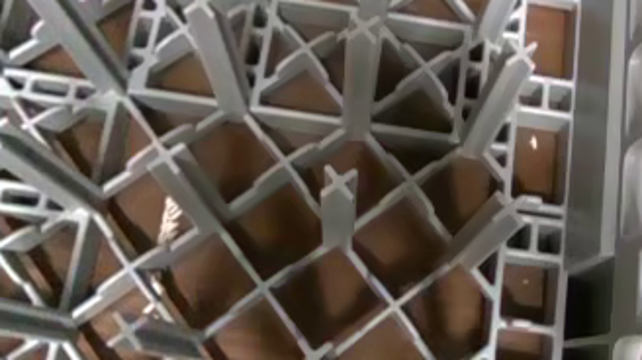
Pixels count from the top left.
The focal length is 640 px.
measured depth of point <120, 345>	0.273 m
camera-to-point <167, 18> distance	0.308 m
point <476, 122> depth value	0.258 m
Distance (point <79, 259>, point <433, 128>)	0.163 m
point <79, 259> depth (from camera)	0.276 m
